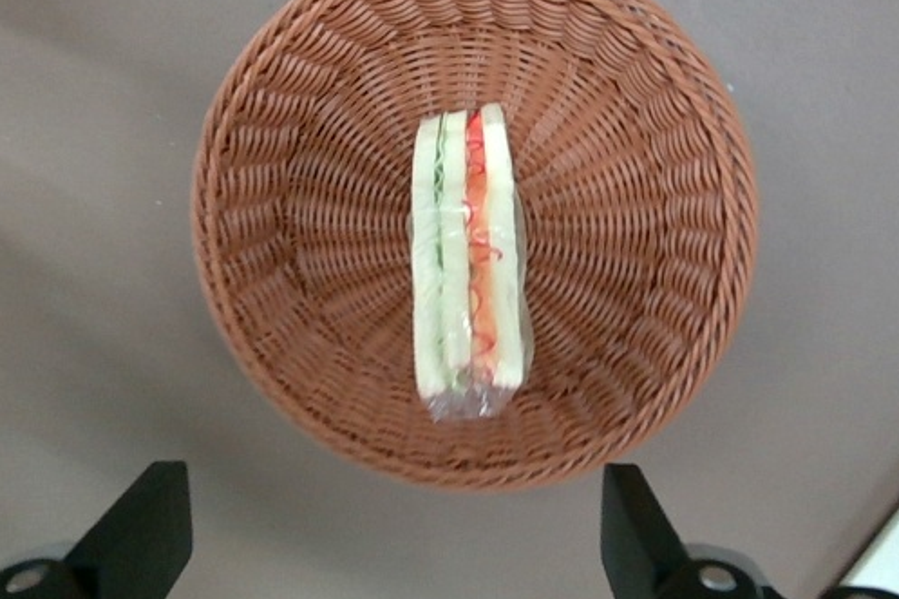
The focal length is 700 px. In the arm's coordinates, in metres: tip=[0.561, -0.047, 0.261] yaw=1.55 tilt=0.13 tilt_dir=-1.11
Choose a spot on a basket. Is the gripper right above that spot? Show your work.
Basket: at (632, 156)
Where the gripper would land: (464, 286)
Error right in the image ≈ 0.084 m
Error up in the image ≈ 0.050 m
Image right, in the arm's axes = (cos(yaw), sin(yaw)) = (cos(1.55), sin(1.55)) = (0.021, 1.000)
Image up, in the arm's axes = (-sin(yaw), cos(yaw)) = (-1.000, 0.021)
Move = error right · image right + error up · image up = 0.084 · (0.021, 1.000) + 0.050 · (-1.000, 0.021) = (-0.048, 0.085) m
Goal = tip + move = (0.561, -0.047) + (-0.048, 0.085) = (0.513, 0.038) m
Distance to move = √((-0.048)² + 0.085²) = 0.098 m
Lined up (within 0.02 m)? 0.098 ≥ 0.02, so no
